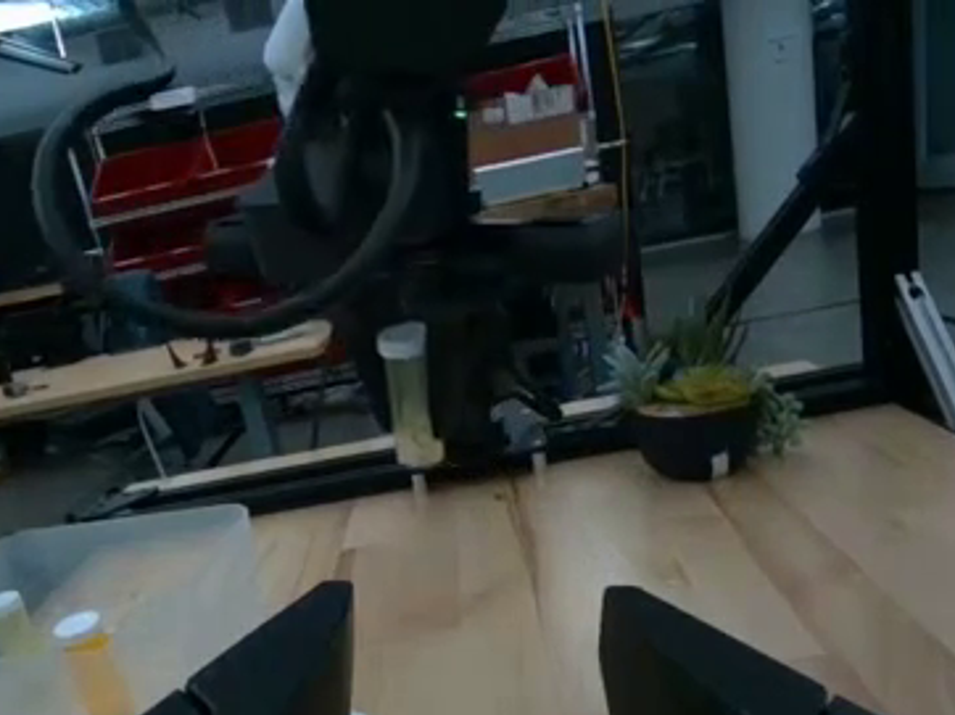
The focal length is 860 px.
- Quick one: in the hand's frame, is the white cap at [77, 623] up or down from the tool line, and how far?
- down: 17.7 cm
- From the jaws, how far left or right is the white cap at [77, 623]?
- left: 19.7 cm
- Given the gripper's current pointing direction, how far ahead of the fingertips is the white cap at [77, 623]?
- approx. 31.7 cm
